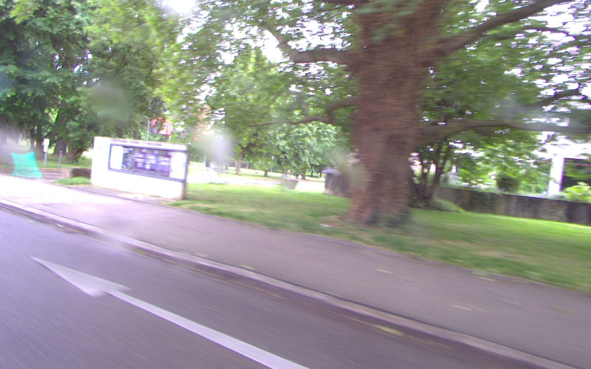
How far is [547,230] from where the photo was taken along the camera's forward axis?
1488 centimetres

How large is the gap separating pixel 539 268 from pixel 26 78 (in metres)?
26.6

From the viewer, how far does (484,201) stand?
22.4 meters

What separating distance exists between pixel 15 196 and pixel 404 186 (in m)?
10.9

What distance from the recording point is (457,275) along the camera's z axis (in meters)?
6.22

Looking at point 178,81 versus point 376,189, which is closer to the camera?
point 376,189

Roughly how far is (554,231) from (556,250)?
5.98 m

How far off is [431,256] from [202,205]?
22.5ft

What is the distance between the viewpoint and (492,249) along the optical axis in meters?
8.23

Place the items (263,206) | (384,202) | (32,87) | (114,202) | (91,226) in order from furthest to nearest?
(32,87)
(263,206)
(114,202)
(384,202)
(91,226)

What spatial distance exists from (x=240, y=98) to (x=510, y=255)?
16245 mm

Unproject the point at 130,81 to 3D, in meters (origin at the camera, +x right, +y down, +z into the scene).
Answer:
(-9.95, -5.96, 22.38)

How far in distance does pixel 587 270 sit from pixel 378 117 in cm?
488

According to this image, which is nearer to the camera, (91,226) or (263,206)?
(91,226)

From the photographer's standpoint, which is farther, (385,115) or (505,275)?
(385,115)

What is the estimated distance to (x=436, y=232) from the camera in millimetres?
9222

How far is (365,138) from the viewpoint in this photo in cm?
863

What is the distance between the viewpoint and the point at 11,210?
907 centimetres

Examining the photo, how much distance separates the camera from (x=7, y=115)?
23.0 meters

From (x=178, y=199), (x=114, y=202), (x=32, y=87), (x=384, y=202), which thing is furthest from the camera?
(x=32, y=87)

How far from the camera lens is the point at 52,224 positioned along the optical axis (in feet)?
26.5

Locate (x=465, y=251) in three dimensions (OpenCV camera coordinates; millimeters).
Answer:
(3508, 1330, 7562)

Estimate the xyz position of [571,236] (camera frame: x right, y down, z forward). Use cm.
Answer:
(1054, 190, 1398)
